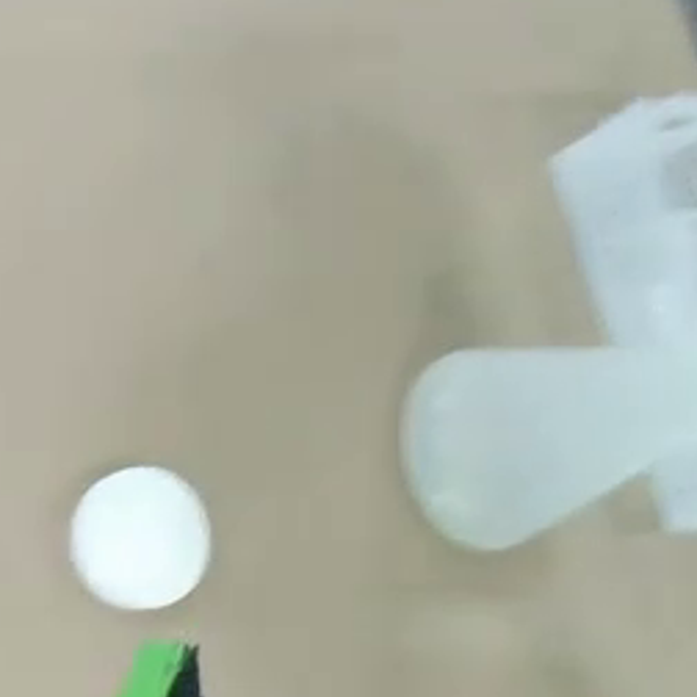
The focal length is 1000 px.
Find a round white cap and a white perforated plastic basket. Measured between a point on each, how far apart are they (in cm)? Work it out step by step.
Round white cap: at (139, 529), depth ≈ 35.6 cm
White perforated plastic basket: at (637, 170), depth ≈ 61.6 cm
Gap in the image plane ≈ 29.3 cm
Depth gap = 61.6 - 35.6 = 26.0 cm
Straight-line distance = sqrt(gap in the image plane^2 + depth gap^2) = sqrt(29.3^2 + 26.0^2) = 39.2 cm
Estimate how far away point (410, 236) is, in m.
0.530
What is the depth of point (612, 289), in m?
0.650
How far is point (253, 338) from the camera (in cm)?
43.1
